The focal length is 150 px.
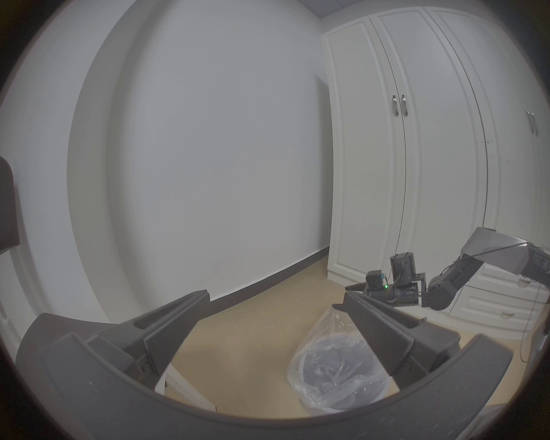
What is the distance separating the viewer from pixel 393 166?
0.566 meters

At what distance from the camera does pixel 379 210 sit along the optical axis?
0.655 meters

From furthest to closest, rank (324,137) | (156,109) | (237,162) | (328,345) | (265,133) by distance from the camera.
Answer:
1. (324,137)
2. (265,133)
3. (237,162)
4. (156,109)
5. (328,345)

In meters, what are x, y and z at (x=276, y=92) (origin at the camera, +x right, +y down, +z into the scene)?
(0.012, -0.758, 0.708)

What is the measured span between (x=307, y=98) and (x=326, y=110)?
26.2 cm

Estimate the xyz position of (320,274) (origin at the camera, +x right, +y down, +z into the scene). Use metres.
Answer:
(0.349, 0.401, 1.047)

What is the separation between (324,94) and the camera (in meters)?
0.992

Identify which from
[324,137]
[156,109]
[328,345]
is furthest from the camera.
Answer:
[324,137]

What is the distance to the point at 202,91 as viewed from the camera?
0.478 m

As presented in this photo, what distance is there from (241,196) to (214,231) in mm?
208

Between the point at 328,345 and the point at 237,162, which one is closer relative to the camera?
the point at 328,345

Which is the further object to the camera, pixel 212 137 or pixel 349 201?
pixel 349 201

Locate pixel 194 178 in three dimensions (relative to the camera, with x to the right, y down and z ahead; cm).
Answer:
(-32.4, -17.2, 54.9)

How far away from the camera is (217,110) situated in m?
0.543

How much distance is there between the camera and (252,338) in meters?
0.557

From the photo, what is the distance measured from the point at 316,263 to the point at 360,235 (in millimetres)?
542

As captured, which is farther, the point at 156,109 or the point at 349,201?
the point at 349,201

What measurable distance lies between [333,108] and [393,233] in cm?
77.3

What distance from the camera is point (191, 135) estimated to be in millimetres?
504

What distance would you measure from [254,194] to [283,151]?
31.8cm

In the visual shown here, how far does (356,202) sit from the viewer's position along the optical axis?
74.7cm

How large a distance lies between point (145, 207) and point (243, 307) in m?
0.688

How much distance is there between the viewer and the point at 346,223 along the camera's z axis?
2.654 feet
